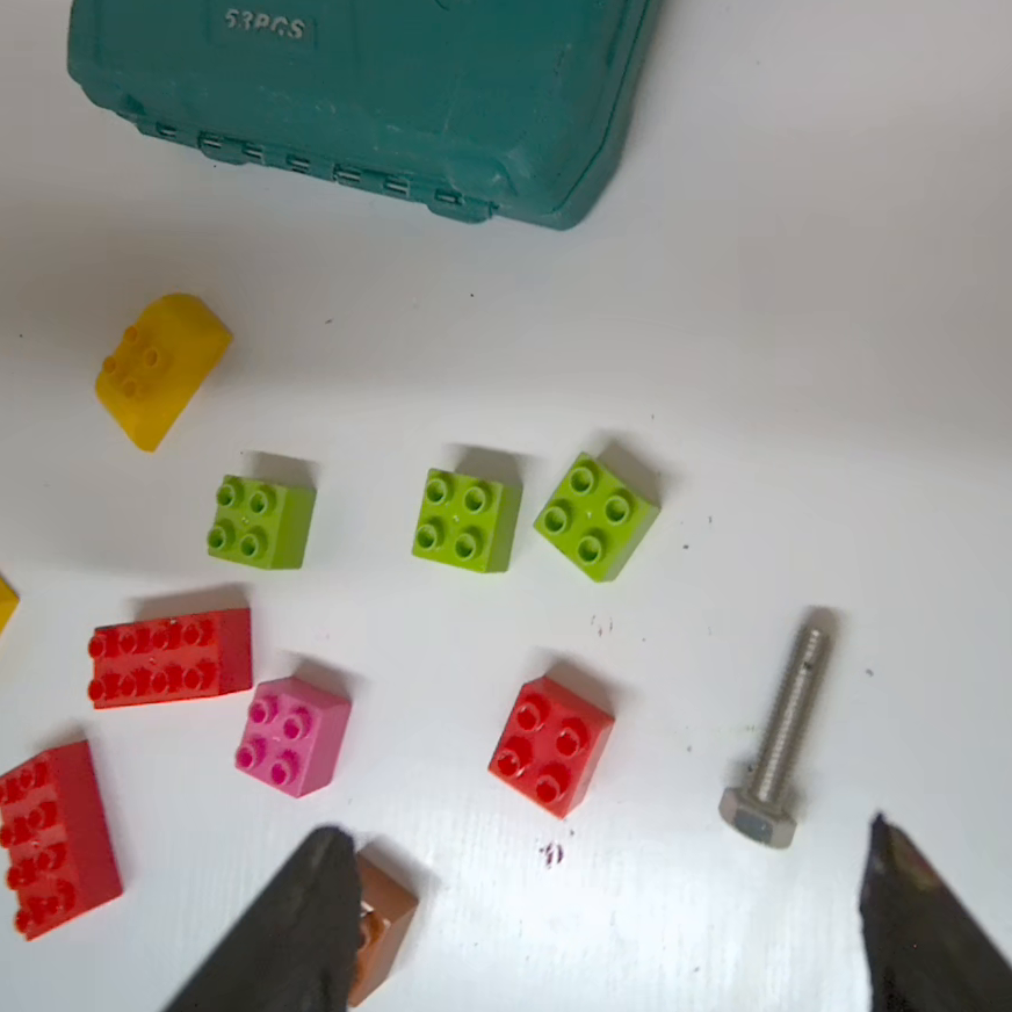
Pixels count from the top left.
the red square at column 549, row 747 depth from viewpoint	26.8 centimeters
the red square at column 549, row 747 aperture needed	3.4 centimeters
